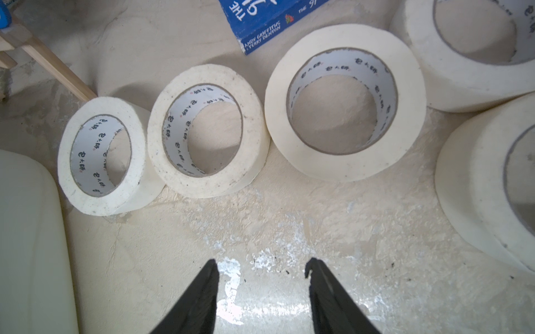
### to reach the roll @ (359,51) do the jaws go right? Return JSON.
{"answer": true}

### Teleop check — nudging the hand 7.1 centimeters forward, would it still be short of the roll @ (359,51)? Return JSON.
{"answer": true}

